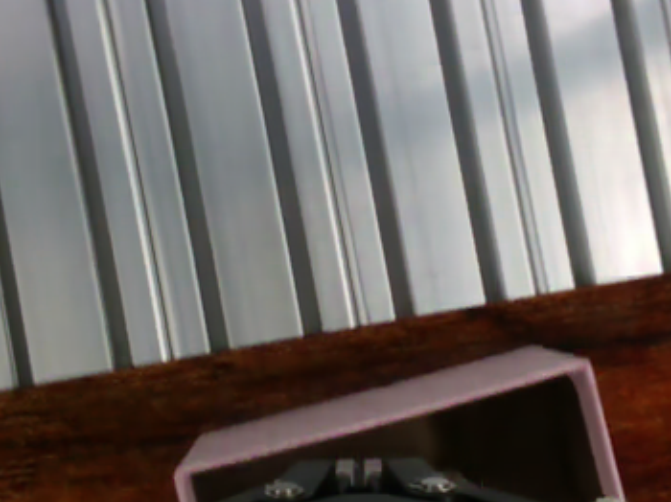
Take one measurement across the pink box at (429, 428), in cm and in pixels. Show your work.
Real span ≈ 15.8 cm
Opposite edges: (206, 433), (605, 425)
Span in the image = √((605 - 206)² + (433 - 425)²) = 399 px
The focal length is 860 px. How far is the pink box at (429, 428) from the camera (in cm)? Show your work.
Distance from the camera = focal length × real span / span in the image = 860 × 15.8 / 399 = 34.1 cm
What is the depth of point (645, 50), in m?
0.386
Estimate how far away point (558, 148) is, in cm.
38.2
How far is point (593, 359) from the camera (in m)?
0.377
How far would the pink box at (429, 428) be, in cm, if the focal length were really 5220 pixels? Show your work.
Distance from the camera = focal length × real span / span in the image = 5220 × 15.8 / 399 = 206.7 cm
